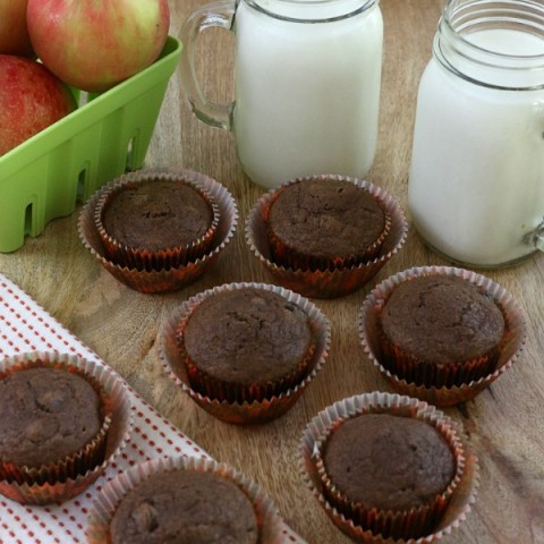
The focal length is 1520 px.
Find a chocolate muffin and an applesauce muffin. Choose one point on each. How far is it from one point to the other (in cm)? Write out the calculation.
Chocolate muffin: pixel (388, 461), depth ≈ 63.6 cm
Applesauce muffin: pixel (244, 350), depth ≈ 68.3 cm
Offset in the image plane ≈ 7.5 cm
Depth offset = 68.3 - 63.6 = 4.7 cm
Straight-line distance = sqrt(offset in the image plane^2 + depth offset^2) = sqrt(7.5^2 + 4.7^2) = 8.9 cm
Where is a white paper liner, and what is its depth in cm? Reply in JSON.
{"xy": [244, 407], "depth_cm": 68.1}
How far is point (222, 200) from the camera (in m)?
0.786
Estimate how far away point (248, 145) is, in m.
0.801
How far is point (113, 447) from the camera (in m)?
0.668
